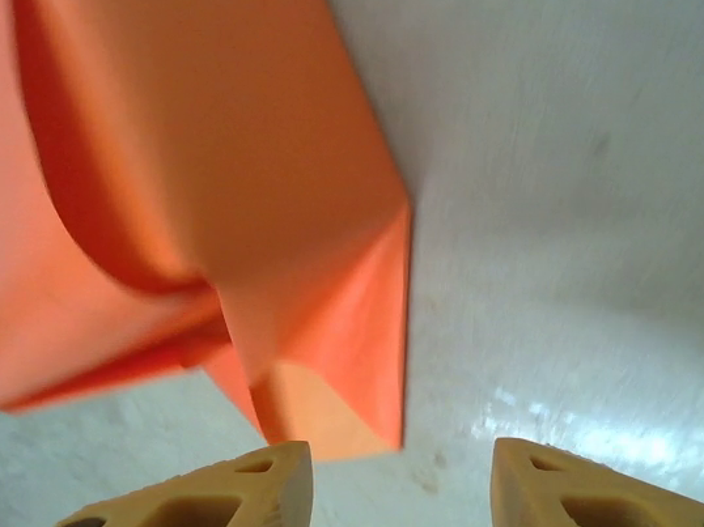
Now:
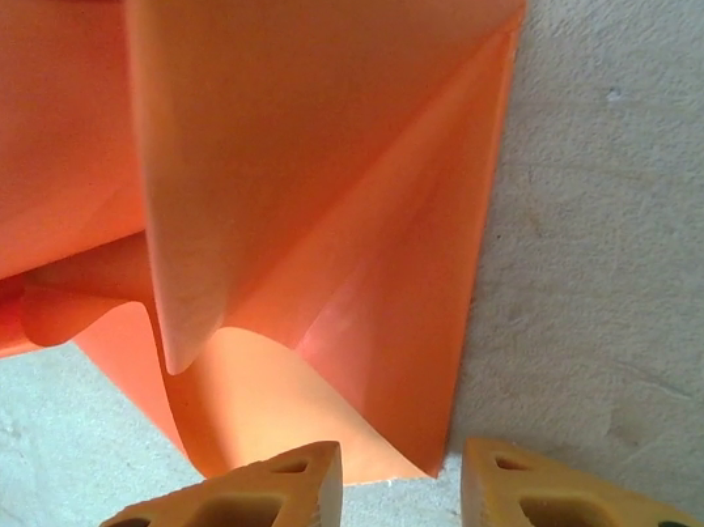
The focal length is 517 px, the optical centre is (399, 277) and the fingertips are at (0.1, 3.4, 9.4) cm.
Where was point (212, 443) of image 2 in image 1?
[279, 428]
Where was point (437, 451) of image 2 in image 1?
[398, 436]
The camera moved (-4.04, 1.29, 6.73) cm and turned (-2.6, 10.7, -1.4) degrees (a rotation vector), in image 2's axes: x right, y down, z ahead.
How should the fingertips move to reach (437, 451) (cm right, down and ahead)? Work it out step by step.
Match in image 1: (398, 436)
Lens distortion: small
Without the rotation = (398, 436) rotated by (2.6, -10.7, 1.4) degrees = (297, 412)
Shift in x = 297 - 437 = -140 px
Pixels from centre = 297 - 399 = -102 px
Depth = (focal length * move right - pixels from centre * move ahead) / shift = (517 * (-4.04) - (-102) * 6.73) / (-140) = (-2088.68 - (-686.46)) / (-140) = -1402.22 / (-140) = 10.0 cm
Right of the camera = (x - centre x) * depth / focal length = (437 - 399) * 10.0 / 517 = 0.7 cm
Down from the camera = (y - centre y) * depth / focal length = (451 - 277) * 10.0 / 517 = 3.4 cm
Offset = (right, down, depth) - fingertips = (0.7, 3.4, 10.0) - (0.1, 3.4, 9.4) = (0.6, 0.0, 0.6) cm
Between the fingers? maybe
